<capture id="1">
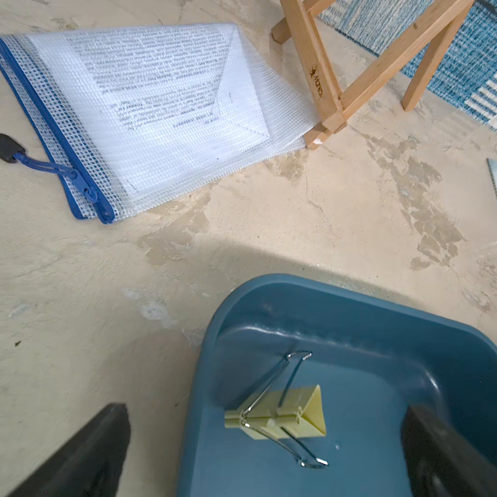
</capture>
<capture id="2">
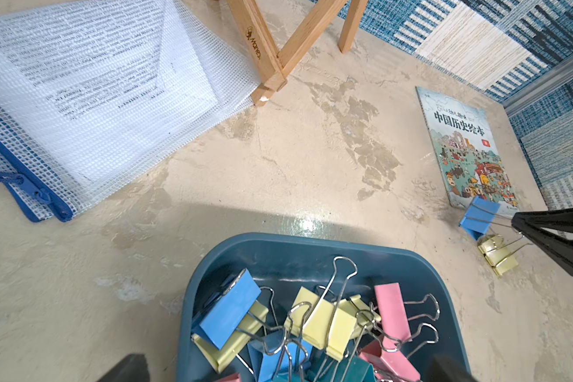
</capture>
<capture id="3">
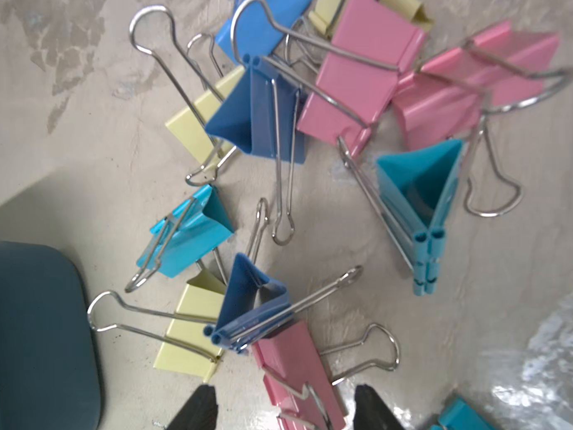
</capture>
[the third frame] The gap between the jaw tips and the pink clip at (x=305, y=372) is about 0.037 m.
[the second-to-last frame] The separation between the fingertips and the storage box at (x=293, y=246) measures 0.125 m.
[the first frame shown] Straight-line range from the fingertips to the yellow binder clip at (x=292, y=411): 0.083 m.
